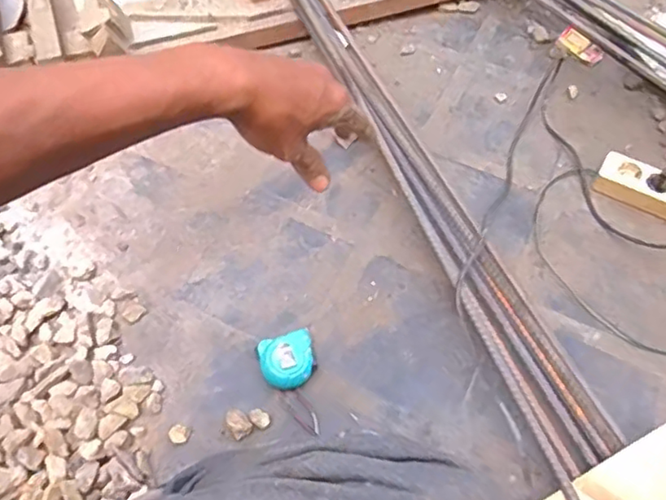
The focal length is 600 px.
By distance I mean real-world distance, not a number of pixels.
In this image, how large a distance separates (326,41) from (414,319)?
48.4 cm

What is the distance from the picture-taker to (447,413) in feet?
2.49

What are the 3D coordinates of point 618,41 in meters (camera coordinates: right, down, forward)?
(0.510, -0.373, 1.069)

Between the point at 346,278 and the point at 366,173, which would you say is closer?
the point at 346,278

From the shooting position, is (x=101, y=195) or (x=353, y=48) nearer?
(x=101, y=195)

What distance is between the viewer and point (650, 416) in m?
0.76

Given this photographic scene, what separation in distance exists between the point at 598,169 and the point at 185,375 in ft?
2.30

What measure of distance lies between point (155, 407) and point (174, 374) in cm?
4.9

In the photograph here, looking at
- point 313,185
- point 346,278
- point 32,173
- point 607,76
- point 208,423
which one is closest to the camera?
point 32,173

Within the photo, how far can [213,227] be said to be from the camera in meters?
0.91

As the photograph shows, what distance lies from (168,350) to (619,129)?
0.81 m

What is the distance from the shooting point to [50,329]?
80.3cm

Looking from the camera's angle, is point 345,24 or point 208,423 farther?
point 345,24

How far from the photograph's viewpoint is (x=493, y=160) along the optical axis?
38.60 inches

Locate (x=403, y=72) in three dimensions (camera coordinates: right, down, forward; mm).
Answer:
(128, -321, 1086)

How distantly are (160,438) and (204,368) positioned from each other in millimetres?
102

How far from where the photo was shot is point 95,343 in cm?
79.7

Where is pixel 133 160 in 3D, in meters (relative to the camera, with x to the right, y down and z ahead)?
(-0.321, -0.145, 0.964)

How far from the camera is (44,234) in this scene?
0.89 meters

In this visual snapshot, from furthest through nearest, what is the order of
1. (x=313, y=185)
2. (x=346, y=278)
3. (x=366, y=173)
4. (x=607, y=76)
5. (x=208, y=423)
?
(x=607, y=76) → (x=366, y=173) → (x=346, y=278) → (x=208, y=423) → (x=313, y=185)

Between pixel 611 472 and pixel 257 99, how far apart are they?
590 millimetres

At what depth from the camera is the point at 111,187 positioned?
941 millimetres

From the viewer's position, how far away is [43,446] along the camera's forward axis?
2.310 feet
